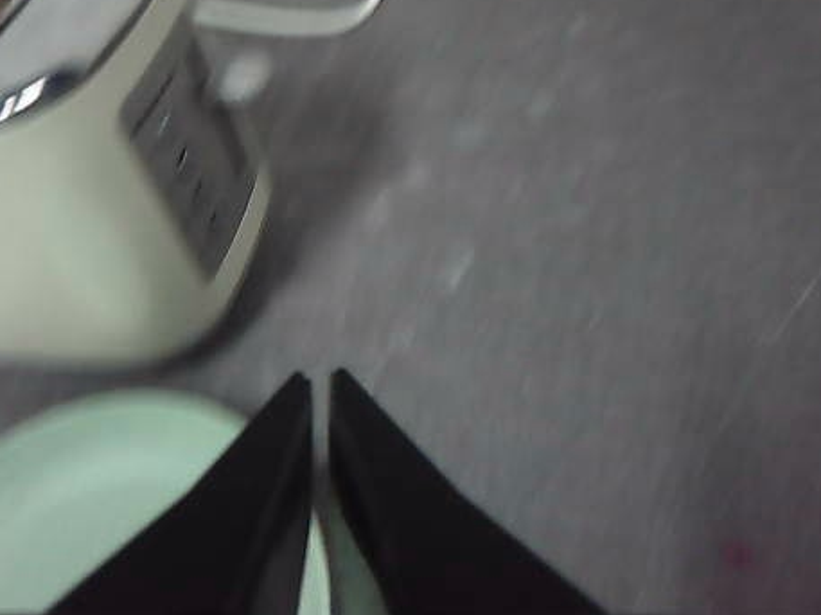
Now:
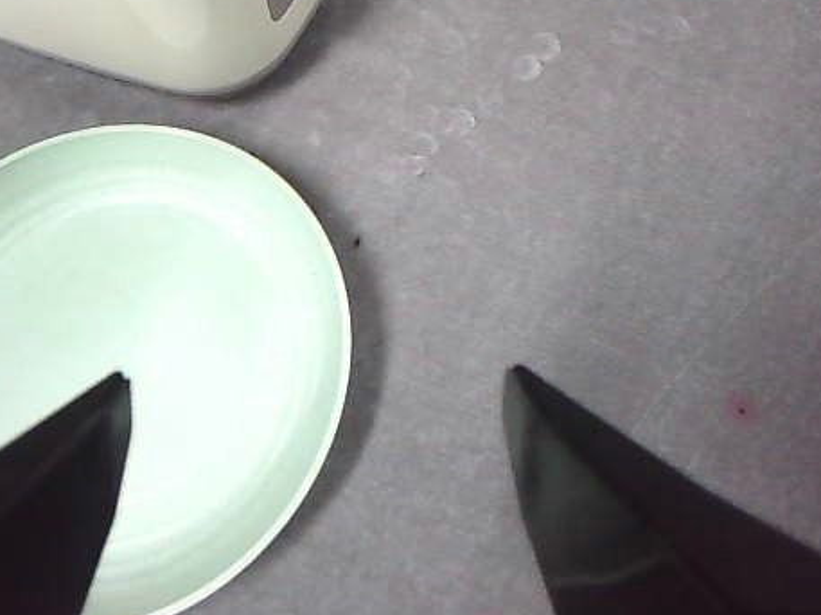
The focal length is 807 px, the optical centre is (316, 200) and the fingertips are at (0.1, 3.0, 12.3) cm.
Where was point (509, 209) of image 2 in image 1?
[462, 407]
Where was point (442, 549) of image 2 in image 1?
out of view
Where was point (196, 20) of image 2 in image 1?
[134, 295]
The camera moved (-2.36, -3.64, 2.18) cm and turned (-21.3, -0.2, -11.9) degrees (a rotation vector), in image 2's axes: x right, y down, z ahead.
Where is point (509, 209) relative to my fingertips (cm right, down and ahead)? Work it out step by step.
Match in image 1: (462, 407)
Lens distortion: small
Corrected for the turn = (462, 407) rotated by (21.3, 0.2, 11.9) degrees = (447, 129)
Shift in y = 129 - 209 = -80 px
Pixels from centre = 129 - 200 = -71 px
Depth = (focal length * move down - pixels from centre * move ahead) / shift = (807 * (-3.64) - (-71) * 2.18) / (-80) = (-2937.48 - (-154.78)) / (-80) = -2782.7 / (-80) = 34.8 cm
Right of the camera = (x - centre x) * depth / focal length = (509 - 316) * 34.8 / 807 = 8.3 cm
Down from the camera = (y - centre y) * depth / focal length = (209 - 200) * 34.8 / 807 = 0.4 cm
From the fingertips = (right, down, depth) - fingertips = (8.3, 0.4, 34.8) - (0.1, 3.0, 12.3) = (8.2, -2.6, 22.5) cm
Is that point where the fingertips would close? no
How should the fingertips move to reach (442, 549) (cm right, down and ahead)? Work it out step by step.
Match in image 1: out of view, so can't triangulate
Depth by eye ≈ 29.5 cm
Right of the camera = (x - centre x) * depth / focal length = (442 - 316) * 29.5 / 807 = 4.6 cm
Down from the camera = (y - centre y) * depth / focal length = (549 - 200) * 29.5 / 807 = 12.8 cm
From the fingertips = (right, down, depth) - fingertips = (4.6, 12.8, 29.5) - (0.1, 3.0, 12.3) = (4.5, 9.8, 17.2) cm
Is that point where the fingertips would close? no
